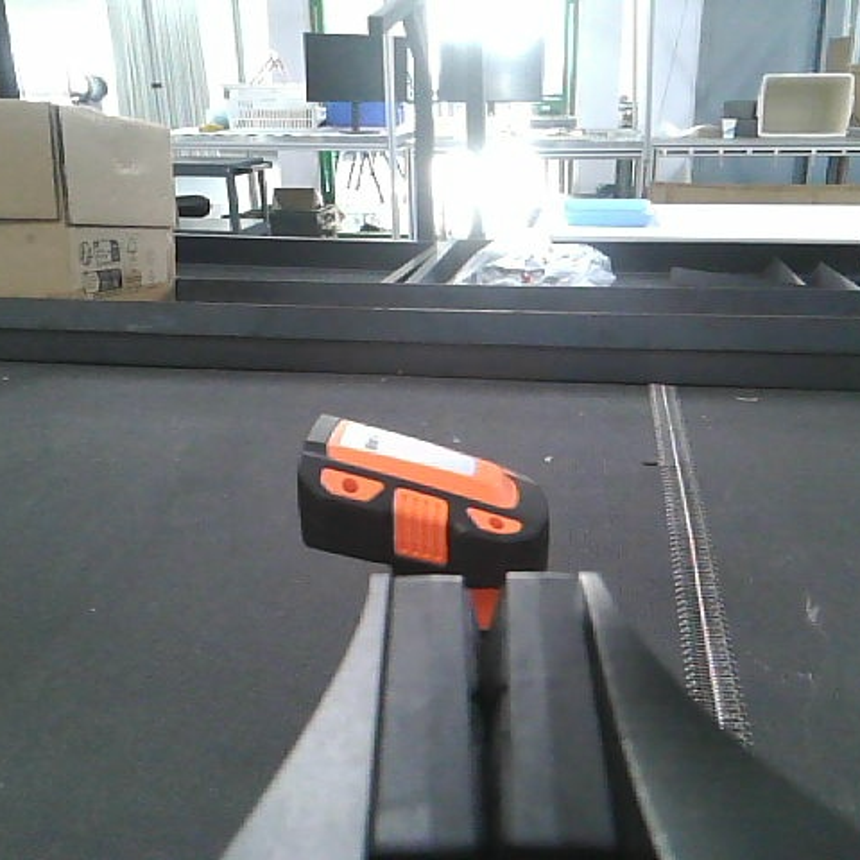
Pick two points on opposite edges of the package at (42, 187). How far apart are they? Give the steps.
Physical span ≈ 21.3 cm
Endpoints: (42, 104), (42, 296)
Apparent span = 296 - 104 = 192 px
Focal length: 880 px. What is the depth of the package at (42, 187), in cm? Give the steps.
Depth = focal length · physical span / apparent span = 880 · 21.3 / 192 = 97.6 cm
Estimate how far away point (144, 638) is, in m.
0.531
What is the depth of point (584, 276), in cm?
160.1
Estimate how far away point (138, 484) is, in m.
0.732
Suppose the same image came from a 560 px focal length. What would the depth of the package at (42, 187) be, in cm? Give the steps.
Depth = focal length · physical span / apparent span = 560 · 21.3 / 192 = 62.1 cm
